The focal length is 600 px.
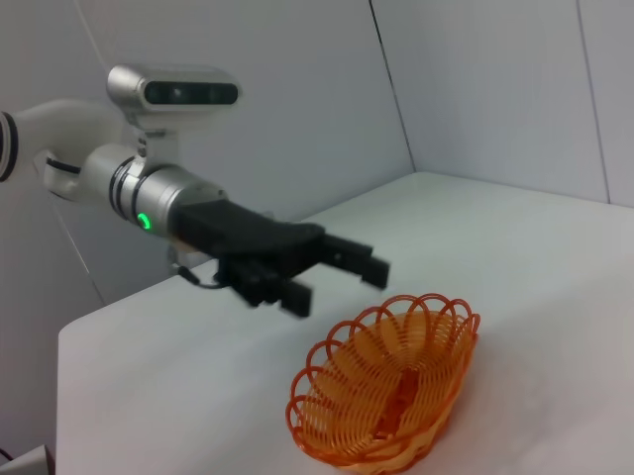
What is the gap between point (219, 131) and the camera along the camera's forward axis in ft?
3.03

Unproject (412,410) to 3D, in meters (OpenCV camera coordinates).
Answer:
(0.064, 0.124, 0.435)

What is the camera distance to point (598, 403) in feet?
1.27

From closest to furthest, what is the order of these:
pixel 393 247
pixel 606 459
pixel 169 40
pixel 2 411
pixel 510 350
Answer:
pixel 606 459, pixel 510 350, pixel 393 247, pixel 169 40, pixel 2 411

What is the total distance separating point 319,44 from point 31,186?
19.71 inches

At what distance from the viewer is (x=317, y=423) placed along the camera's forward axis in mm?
439

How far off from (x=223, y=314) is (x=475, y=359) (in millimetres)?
348

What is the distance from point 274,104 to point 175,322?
0.39 metres

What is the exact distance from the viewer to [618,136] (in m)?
0.61

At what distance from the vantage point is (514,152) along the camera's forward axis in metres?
0.78

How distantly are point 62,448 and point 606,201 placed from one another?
606mm

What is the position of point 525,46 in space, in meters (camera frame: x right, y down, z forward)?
(0.224, -0.215, 0.672)

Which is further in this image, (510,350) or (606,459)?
(510,350)

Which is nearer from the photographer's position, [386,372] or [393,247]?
[386,372]

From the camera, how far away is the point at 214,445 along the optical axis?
47.9 cm

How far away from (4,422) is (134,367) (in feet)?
1.67

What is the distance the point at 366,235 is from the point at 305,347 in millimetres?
278

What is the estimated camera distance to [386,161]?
3.395ft

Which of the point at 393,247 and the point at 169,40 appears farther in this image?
the point at 169,40

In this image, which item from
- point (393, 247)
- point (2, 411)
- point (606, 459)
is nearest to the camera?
point (606, 459)

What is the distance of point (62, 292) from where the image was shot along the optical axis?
3.352ft

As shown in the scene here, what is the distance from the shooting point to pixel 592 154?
65.1 centimetres

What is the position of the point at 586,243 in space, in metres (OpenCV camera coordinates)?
(0.259, 0.005, 0.594)
